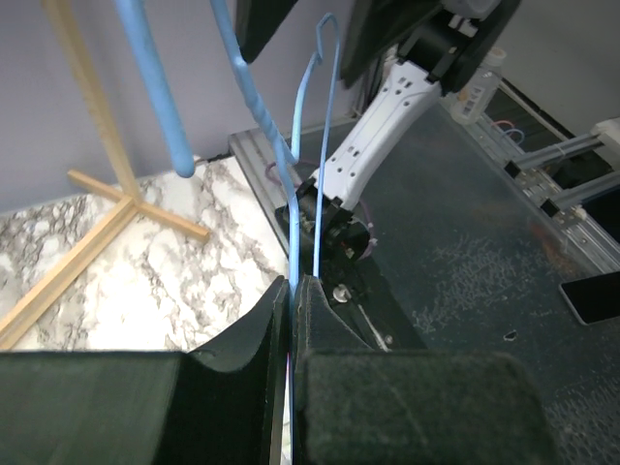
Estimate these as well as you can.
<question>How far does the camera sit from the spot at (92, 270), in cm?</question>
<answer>57.1 cm</answer>
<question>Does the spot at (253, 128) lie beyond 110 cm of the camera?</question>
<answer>nope</answer>
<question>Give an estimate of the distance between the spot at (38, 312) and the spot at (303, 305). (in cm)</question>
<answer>55.8 cm</answer>
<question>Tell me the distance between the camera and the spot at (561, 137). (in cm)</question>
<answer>213.5 cm</answer>
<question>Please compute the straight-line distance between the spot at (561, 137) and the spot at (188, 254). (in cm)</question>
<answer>229.9 cm</answer>
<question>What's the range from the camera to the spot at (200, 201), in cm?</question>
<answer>66.7 cm</answer>
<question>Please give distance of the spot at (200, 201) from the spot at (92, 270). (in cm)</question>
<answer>20.2 cm</answer>
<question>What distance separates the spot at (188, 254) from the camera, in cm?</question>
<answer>60.5 cm</answer>
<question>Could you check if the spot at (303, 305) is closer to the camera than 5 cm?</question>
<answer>nope</answer>
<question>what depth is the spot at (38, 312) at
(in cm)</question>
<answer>51.4 cm</answer>
